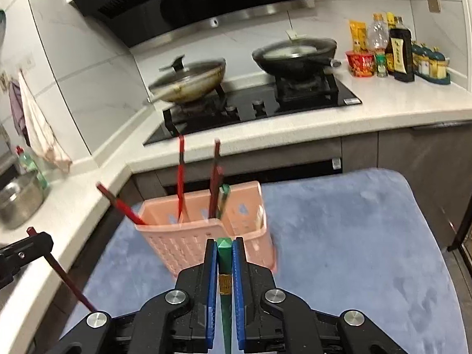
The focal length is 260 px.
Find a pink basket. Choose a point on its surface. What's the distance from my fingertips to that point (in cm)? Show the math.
Where the fingertips would meet: pixel (227, 254), depth ~ 12.9 cm
Pink basket: pixel (179, 245), depth ~ 36.0 cm
Ahead = object depth - fingertip depth = 36.0 - 12.9 = 23.1 cm
Right of the fingertips ~ -6.8 cm
Down from the fingertips ~ 5.1 cm
Straight-line distance = sqrt(ahead**2 + right**2 + down**2) = sqrt(23.1**2 + (-6.8)**2 + 5.1**2) = 24.6 cm
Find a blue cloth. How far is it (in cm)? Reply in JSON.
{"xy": [355, 243], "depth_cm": 38.3}
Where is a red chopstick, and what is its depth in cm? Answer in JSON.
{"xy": [104, 191], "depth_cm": 33.0}
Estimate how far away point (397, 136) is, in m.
0.623
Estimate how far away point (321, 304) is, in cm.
32.0
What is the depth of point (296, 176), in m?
0.760
